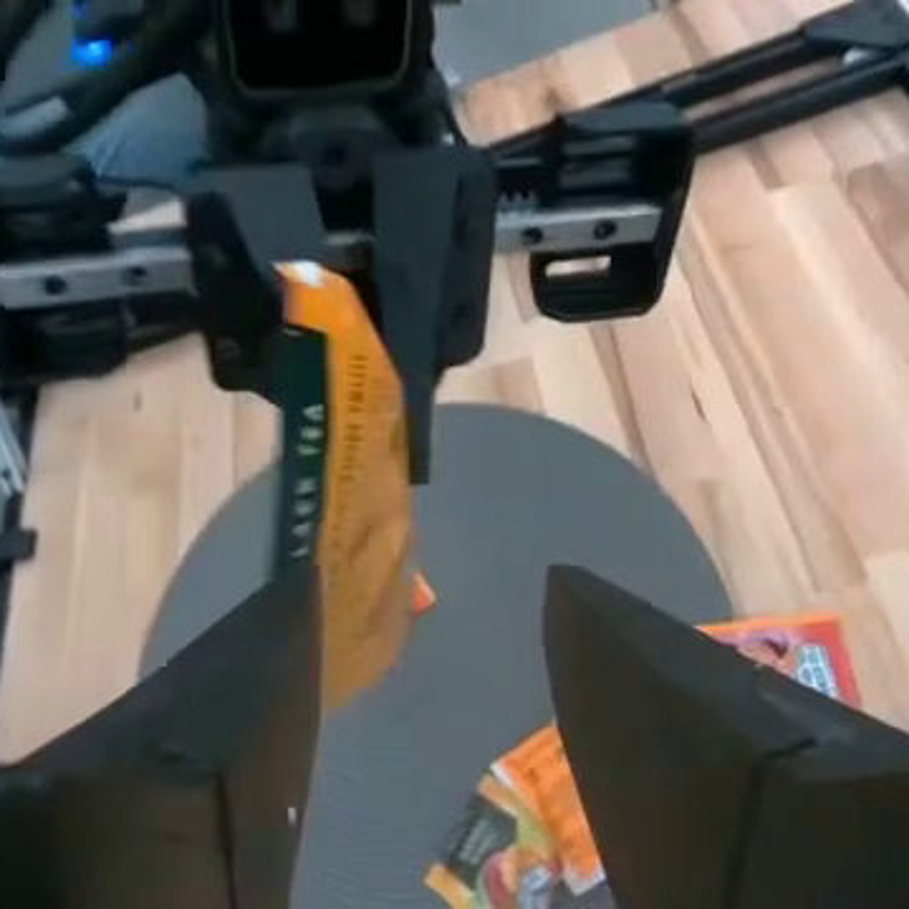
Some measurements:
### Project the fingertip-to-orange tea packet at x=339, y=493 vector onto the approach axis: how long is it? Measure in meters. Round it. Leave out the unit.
0.02

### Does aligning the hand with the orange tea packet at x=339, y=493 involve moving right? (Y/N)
N

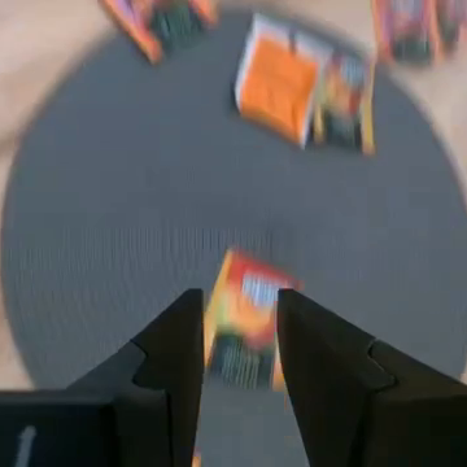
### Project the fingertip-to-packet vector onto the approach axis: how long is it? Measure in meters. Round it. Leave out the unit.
0.14

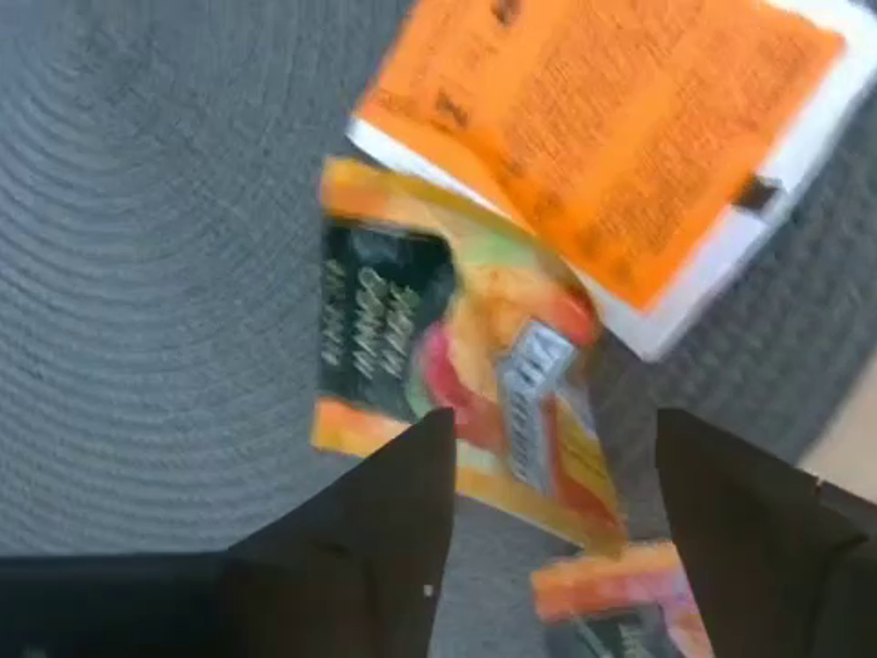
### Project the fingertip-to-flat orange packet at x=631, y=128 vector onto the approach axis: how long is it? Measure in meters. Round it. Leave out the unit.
0.02

